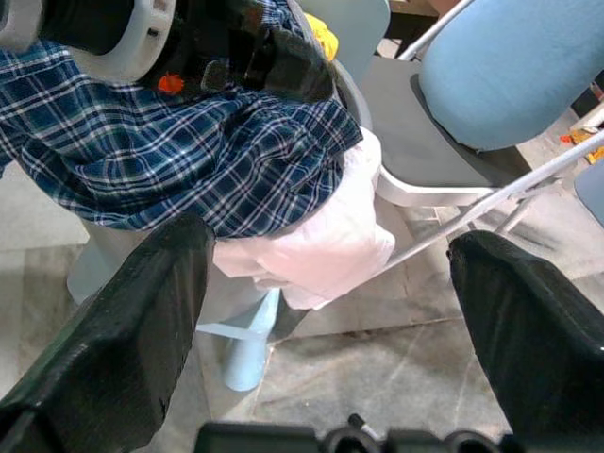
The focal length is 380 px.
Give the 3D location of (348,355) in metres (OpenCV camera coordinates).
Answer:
(0.103, 0.300, 0.877)

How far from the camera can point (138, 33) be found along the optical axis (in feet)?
0.464

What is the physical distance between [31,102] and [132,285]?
18.8 cm

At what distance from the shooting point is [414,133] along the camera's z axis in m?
0.716

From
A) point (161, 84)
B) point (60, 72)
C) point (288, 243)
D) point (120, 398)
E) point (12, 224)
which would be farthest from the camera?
point (12, 224)

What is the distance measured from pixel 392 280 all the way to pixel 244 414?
0.490 metres

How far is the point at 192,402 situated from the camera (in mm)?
745

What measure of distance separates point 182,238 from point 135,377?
0.099 ft

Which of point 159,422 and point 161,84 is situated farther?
point 161,84

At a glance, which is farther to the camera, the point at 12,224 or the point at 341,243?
the point at 12,224

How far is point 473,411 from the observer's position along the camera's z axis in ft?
2.861

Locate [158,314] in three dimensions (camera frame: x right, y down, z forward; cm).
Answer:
(-2.5, 1.6, 6.7)

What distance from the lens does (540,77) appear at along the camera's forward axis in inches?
24.59

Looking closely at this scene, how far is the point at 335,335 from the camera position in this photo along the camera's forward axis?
895 mm

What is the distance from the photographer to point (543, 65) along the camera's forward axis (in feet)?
2.038

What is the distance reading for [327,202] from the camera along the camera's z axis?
0.986ft

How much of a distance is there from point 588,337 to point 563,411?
1.4cm

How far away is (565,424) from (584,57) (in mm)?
717

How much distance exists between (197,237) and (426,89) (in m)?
0.787

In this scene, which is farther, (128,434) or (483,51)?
(483,51)

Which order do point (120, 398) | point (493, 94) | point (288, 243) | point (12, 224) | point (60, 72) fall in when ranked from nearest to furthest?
point (120, 398) < point (60, 72) < point (288, 243) < point (493, 94) < point (12, 224)

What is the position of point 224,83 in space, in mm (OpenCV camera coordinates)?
(-36, -64, 176)

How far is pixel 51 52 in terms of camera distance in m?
0.197
